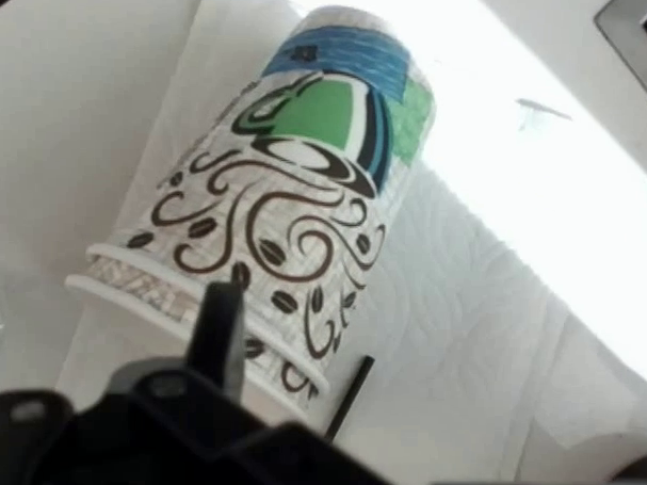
Query: From where the camera is, is the spot at (494,204) the more distant one compared to the spot at (22,226)? Write 1 for yes and 0 for no.
Result: 1
Query: How far into the scene is the napkin at (453,286), counting from the camera? Roughly is fine.
Result: 0.32 metres
Query: From the spot at (22,226), how far is the napkin at (453,286)? Roughly is fine.
Result: 0.17 metres
Query: how far is the spot at (494,204) from the spot at (482,442) in real life
Roughly is fine.
Result: 0.10 metres
Query: Find the distance between the spot at (19,233) and the camera. Roughly is fine.
Result: 0.28 metres
Query: How far does the spot at (76,47) lie from the point of view of this shot? Roughly is fine.
Result: 0.29 metres
Query: What is the depth value of the spot at (482,442)? Roughly is fine.
Result: 0.32 metres
